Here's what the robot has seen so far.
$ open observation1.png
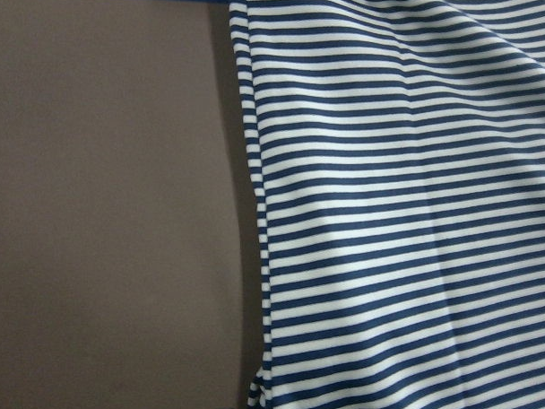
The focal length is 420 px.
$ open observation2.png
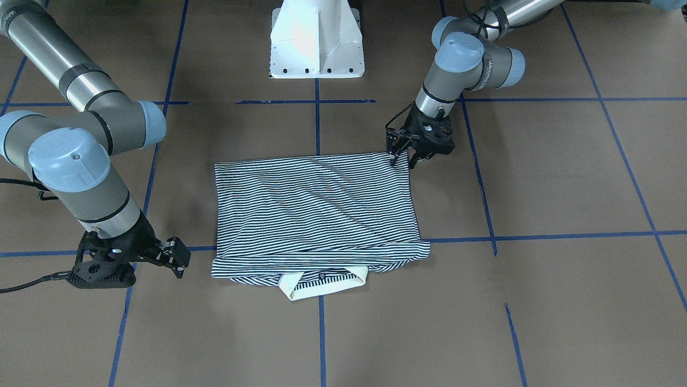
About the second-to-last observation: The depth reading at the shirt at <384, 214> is 184 mm.
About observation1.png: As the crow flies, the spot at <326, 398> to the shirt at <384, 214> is 80 mm.
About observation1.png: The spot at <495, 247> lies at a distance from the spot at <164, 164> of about 153 mm.
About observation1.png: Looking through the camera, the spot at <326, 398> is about 161 mm away.
